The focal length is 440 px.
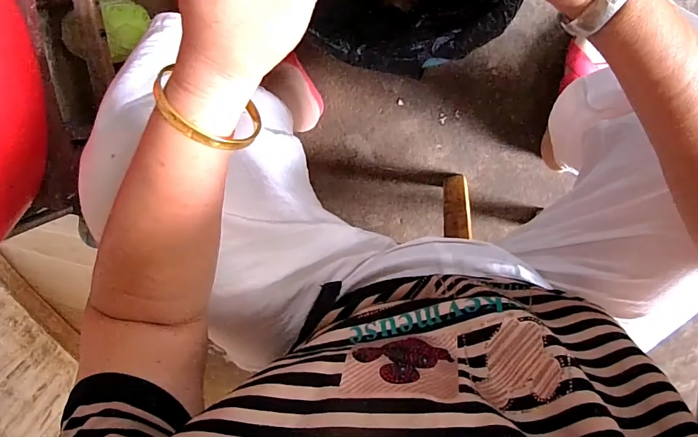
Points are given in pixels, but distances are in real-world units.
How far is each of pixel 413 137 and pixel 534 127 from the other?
208 mm

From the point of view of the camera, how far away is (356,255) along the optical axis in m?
0.45

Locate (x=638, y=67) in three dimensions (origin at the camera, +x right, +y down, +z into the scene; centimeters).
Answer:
(14.0, -6.9, 16.8)

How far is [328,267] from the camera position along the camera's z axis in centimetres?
41.8

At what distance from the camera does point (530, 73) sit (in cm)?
62.2

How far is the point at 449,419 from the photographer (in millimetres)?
191

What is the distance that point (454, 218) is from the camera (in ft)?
2.14

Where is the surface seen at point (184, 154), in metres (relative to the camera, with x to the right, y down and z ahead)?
(-0.084, -0.032, 0.210)

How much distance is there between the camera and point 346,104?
2.404 feet

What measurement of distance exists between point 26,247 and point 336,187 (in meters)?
1.20

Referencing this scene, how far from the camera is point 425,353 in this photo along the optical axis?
0.25 metres

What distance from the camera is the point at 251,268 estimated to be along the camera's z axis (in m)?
0.36

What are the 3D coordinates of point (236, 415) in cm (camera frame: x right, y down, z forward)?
(-5.9, 10.6, 21.2)

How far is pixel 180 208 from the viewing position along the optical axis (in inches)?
9.05
